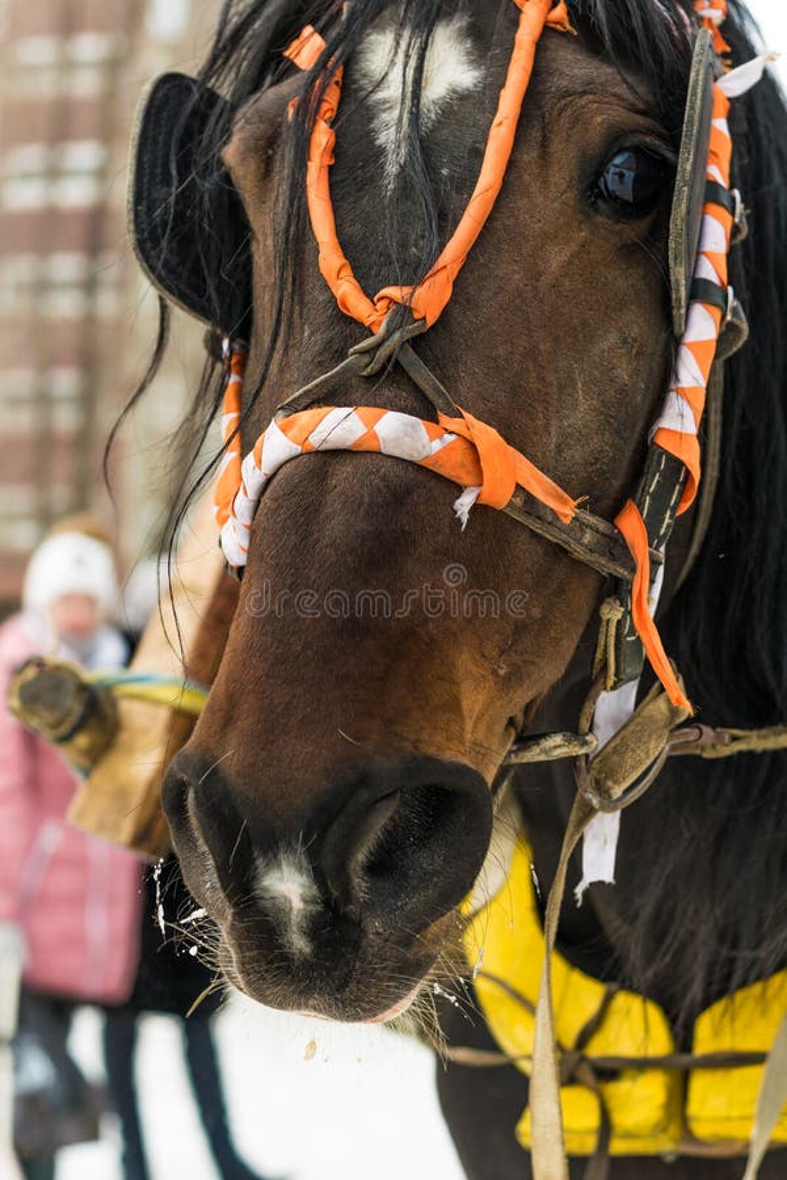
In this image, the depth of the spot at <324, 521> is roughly 1.75 meters.
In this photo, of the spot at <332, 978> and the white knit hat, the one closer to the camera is the spot at <332, 978>.
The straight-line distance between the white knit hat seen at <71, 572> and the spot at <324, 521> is 2.64 meters.
